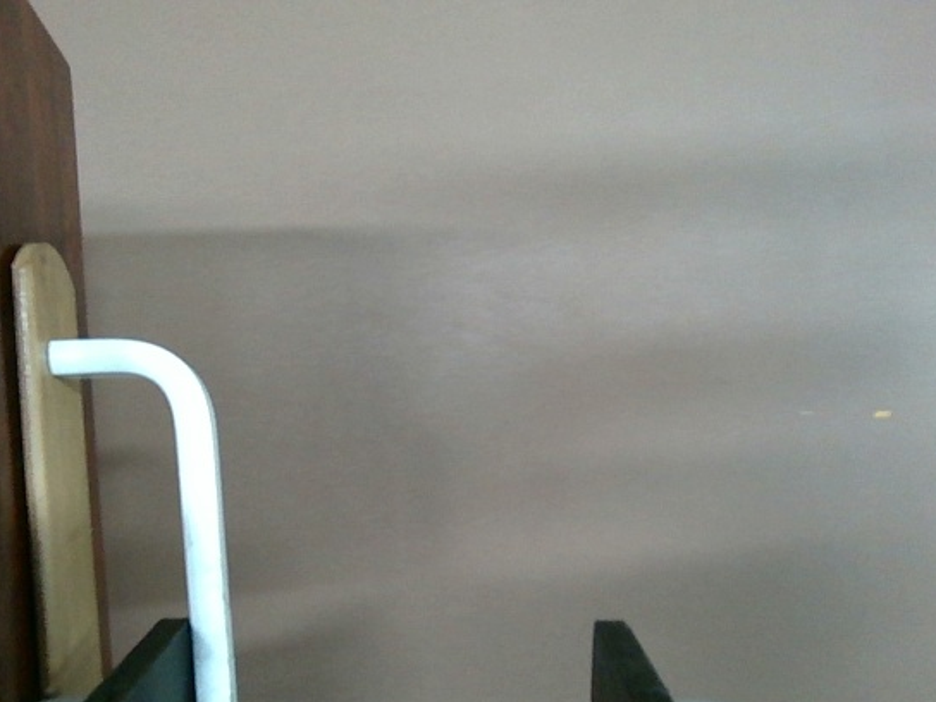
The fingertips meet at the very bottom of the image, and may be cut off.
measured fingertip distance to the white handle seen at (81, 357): 10 cm
